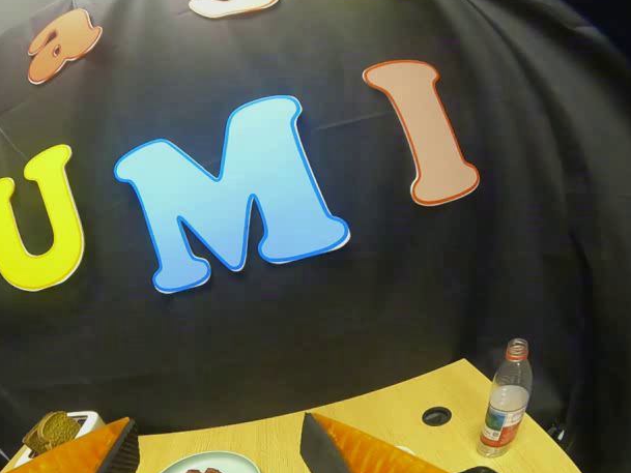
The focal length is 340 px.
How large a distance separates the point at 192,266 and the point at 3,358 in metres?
0.537

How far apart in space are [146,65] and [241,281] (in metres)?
0.489

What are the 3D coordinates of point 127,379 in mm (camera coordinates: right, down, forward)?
(-355, 318, 518)

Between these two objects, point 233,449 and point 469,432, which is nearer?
point 469,432

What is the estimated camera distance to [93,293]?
49.9 cm

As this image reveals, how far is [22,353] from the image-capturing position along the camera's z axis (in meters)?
0.460

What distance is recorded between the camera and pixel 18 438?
0.431 m

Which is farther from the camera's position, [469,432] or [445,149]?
[445,149]

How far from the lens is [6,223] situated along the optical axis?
0.454 metres

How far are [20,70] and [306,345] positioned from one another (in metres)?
0.920

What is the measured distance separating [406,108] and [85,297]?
0.700 meters

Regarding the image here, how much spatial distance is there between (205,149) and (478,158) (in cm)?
48.0

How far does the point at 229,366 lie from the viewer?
1.771 ft

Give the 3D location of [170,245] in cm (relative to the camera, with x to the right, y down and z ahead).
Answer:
(-23.7, 1.4, 51.1)

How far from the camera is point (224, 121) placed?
1.667 feet

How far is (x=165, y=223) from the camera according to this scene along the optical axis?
507mm

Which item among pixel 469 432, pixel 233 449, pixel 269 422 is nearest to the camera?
pixel 469 432

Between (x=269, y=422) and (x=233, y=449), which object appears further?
(x=269, y=422)

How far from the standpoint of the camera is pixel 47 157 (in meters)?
0.473

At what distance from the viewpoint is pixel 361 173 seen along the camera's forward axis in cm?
52.9

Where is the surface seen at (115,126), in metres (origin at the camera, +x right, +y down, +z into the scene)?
(-0.335, -0.241, 0.491)

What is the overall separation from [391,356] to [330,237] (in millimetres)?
273

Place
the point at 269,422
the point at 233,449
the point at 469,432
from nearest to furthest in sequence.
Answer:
the point at 469,432 < the point at 233,449 < the point at 269,422
